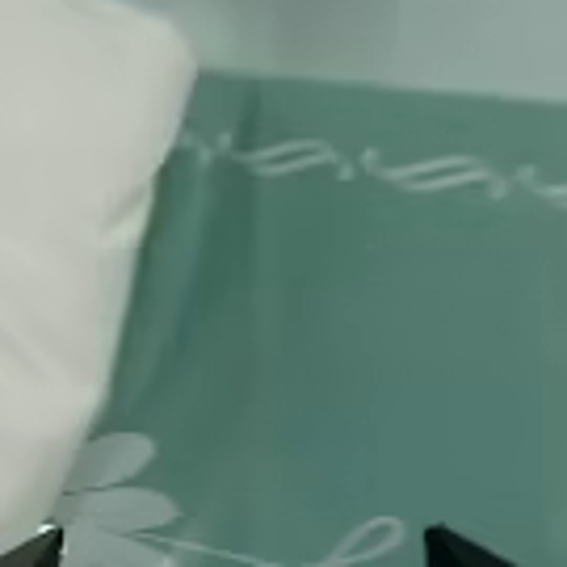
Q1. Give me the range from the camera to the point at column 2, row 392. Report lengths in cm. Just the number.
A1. 28.5

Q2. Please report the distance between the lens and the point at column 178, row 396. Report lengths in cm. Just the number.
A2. 27.0

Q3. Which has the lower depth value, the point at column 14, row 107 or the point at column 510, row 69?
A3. point at column 510, row 69

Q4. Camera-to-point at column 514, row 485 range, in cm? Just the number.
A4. 24.4

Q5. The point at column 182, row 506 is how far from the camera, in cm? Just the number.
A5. 27.9

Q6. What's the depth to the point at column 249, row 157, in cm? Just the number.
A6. 24.3

